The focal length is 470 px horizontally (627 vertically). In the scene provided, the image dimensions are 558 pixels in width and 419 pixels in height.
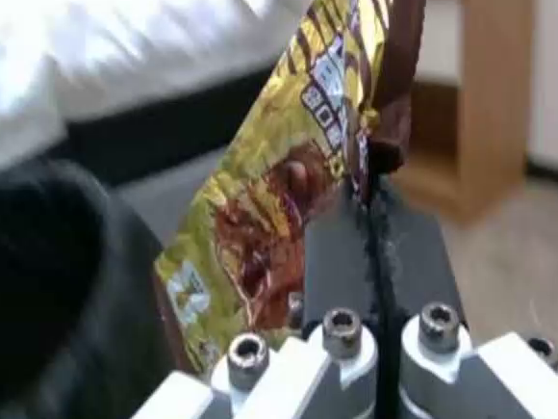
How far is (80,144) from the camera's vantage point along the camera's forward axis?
1.004m

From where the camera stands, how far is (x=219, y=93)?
1.163 metres

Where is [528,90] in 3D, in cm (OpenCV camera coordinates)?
(65.1, -23.4, 117.6)

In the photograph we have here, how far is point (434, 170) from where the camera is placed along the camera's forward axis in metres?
1.251

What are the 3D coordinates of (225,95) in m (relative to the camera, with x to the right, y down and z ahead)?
(-0.129, -0.210, 1.175)

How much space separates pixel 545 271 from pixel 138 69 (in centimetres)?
91.0

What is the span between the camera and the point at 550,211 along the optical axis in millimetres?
1128

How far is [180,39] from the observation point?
41.15 inches

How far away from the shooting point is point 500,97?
1.103 m

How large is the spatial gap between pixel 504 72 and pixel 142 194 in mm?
876

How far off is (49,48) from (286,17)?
52.9cm

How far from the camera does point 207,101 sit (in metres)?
1.151

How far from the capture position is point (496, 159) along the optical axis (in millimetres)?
1139

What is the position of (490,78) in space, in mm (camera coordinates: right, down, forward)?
(495, -230, 1065)

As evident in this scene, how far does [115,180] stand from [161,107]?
0.157 metres

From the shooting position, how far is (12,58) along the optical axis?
0.834 m

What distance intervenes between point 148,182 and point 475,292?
734 mm

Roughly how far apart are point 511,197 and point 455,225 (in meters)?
0.205
